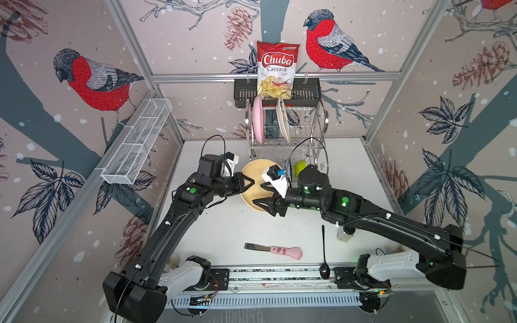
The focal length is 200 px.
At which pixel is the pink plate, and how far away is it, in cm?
(257, 111), 71.2 cm
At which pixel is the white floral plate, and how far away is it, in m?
(283, 117), 0.885 m
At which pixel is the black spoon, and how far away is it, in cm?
(325, 272), 76.0 cm
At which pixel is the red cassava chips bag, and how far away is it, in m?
(276, 65), 0.845 m
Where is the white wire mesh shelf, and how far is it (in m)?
(133, 143), 0.782 m
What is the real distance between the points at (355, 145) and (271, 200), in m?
0.87
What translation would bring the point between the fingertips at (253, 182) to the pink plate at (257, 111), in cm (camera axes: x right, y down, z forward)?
1.8, -26.1, -1.8
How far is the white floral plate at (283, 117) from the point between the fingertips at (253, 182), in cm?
34.1
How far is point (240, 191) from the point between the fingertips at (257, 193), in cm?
5.2
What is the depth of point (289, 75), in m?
0.88
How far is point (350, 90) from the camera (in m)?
1.04
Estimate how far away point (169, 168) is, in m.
1.16
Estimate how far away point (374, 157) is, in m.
1.20
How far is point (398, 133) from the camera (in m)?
0.99
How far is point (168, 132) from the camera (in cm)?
116.9
